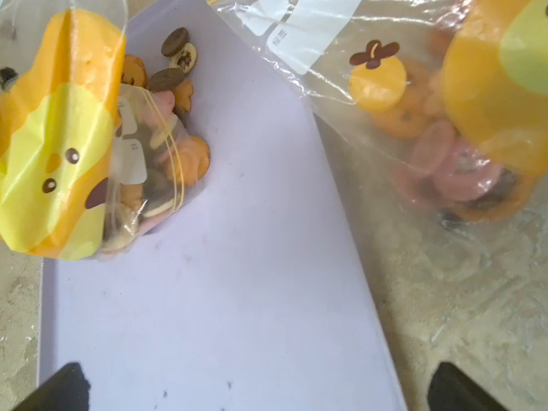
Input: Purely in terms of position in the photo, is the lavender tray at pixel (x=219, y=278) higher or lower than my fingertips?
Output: Higher
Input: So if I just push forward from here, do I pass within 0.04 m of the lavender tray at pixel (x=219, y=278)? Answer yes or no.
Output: No
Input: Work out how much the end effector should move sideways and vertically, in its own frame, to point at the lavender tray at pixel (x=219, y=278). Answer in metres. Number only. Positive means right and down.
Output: -0.027, 0.073
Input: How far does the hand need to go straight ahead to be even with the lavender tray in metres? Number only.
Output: 0.125
